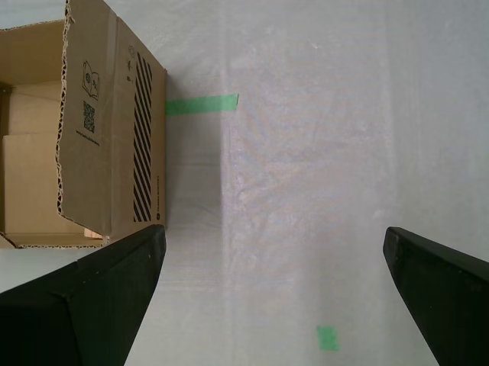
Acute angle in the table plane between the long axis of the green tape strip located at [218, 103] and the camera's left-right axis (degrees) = 2
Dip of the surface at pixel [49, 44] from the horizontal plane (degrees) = 89
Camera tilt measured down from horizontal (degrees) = 80
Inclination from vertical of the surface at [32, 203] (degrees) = 89
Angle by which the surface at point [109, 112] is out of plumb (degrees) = 8
